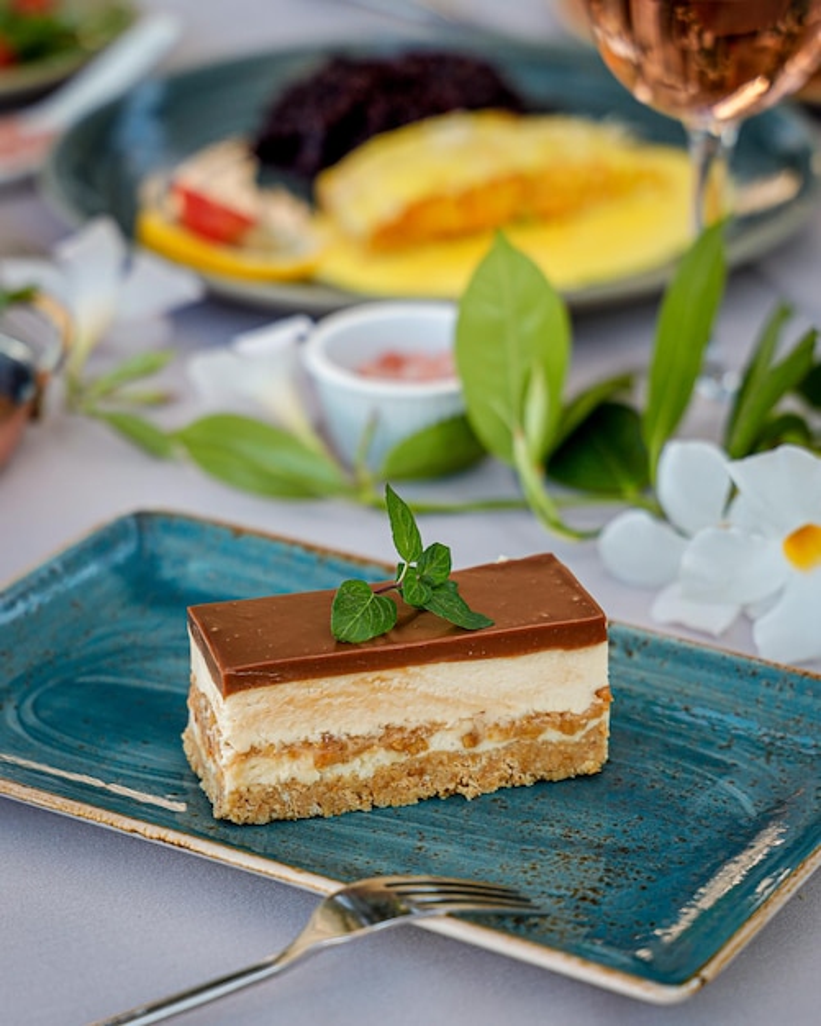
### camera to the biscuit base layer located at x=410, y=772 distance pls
59.0 cm.

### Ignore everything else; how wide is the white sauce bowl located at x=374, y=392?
5.7 cm.

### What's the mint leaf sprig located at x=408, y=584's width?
4.2 cm.

